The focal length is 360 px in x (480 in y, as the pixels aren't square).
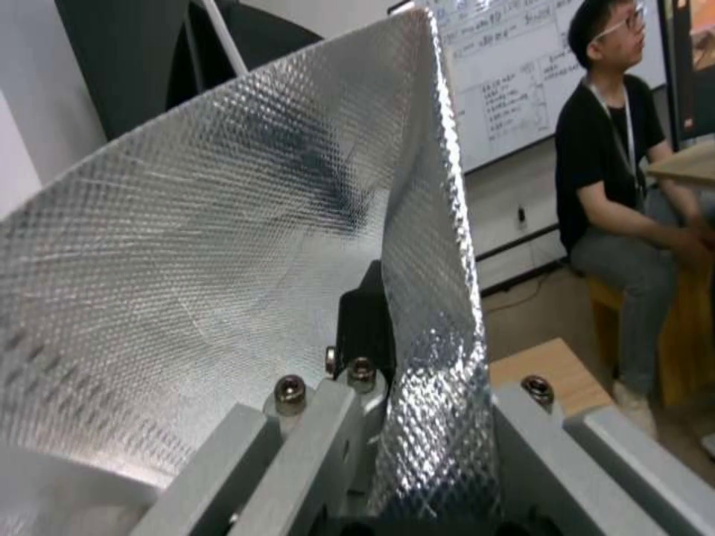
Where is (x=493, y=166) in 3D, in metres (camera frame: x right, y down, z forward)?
(0.956, -0.552, 2.569)

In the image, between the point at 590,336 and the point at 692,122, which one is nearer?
the point at 692,122

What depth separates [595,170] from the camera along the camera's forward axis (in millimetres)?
1379

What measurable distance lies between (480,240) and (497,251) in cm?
14.0

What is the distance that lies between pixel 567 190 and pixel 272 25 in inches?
47.41

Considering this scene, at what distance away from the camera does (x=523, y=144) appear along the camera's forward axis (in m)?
2.29

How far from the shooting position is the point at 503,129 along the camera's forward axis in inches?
89.50

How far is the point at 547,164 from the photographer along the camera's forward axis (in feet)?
8.37

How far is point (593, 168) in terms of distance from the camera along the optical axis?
4.532 feet

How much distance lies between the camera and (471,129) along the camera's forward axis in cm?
227.6

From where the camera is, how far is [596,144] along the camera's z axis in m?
1.38

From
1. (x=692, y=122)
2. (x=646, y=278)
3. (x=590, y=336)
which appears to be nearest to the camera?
(x=692, y=122)

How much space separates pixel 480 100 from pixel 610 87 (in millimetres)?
890

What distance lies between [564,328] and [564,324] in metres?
0.05

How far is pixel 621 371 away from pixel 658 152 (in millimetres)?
685

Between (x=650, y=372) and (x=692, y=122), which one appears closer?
(x=692, y=122)

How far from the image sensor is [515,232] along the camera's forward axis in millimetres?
2671

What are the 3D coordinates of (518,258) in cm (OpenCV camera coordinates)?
(117.4, -6.1, 266.6)

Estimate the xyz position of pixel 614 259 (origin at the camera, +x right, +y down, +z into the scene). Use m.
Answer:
(0.947, -0.029, 1.333)

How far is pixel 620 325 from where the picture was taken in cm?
133.5

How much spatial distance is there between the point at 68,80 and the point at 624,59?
5.717ft

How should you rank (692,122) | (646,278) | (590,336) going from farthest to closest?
(590,336), (646,278), (692,122)

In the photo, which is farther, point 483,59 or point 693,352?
point 483,59
